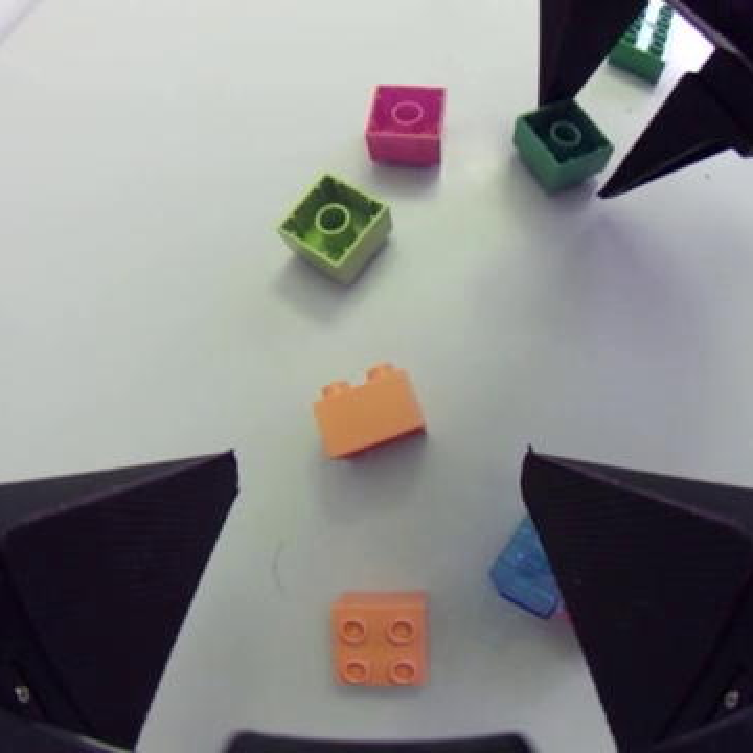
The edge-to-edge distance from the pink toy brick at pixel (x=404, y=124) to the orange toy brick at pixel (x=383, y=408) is 9.5 cm.
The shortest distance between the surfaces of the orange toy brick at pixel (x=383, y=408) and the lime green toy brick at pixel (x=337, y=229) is 4.0 cm.
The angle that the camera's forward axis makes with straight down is 13°.
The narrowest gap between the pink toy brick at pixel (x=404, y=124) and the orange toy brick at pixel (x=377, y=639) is 16.7 cm.
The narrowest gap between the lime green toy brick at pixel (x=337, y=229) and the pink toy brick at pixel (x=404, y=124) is 2.0 cm.
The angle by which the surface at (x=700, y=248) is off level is 0°.
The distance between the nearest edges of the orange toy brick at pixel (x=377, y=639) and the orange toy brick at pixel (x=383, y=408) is 4.8 cm.
